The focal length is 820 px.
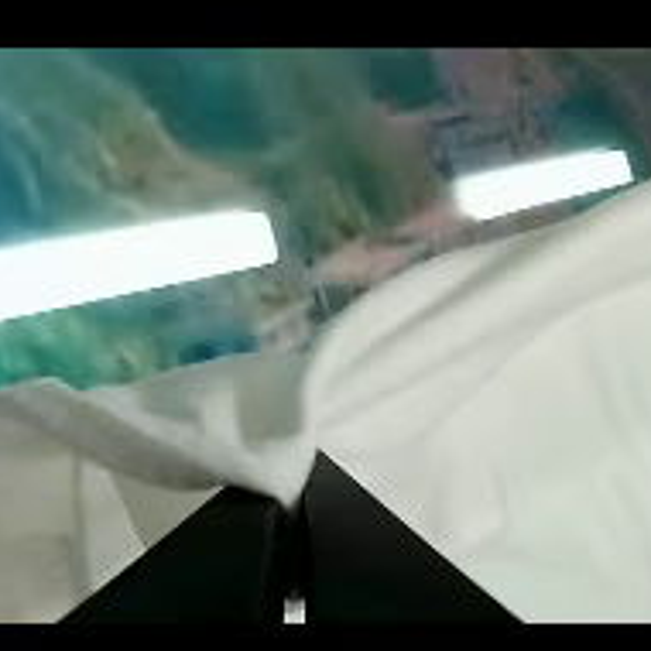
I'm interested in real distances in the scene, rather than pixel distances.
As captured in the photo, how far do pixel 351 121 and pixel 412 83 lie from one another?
4.1cm

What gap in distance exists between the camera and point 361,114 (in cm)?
33.7

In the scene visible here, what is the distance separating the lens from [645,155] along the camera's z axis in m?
0.453

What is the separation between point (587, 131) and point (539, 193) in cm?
5.4

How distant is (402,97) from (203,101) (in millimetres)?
96

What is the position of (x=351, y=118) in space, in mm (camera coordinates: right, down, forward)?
(10, -83, 334)

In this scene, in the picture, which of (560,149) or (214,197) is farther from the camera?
(560,149)

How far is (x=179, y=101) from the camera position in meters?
0.290

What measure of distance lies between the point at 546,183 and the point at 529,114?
0.034 metres

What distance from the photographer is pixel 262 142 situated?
308 mm

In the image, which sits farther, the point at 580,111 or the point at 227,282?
the point at 580,111

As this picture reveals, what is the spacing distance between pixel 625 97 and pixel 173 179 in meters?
0.277

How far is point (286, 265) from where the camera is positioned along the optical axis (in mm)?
307

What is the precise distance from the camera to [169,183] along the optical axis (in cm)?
28.4

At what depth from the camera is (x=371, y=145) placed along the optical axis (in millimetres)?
339

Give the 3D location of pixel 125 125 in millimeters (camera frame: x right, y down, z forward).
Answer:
(-68, -68, 277)

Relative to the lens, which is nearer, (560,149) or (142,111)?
(142,111)

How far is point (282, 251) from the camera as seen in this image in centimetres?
30.7

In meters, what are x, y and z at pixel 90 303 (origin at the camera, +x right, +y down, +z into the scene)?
(-0.076, -0.007, 0.264)

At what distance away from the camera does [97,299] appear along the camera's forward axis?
265 mm

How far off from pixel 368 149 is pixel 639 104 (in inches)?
7.76
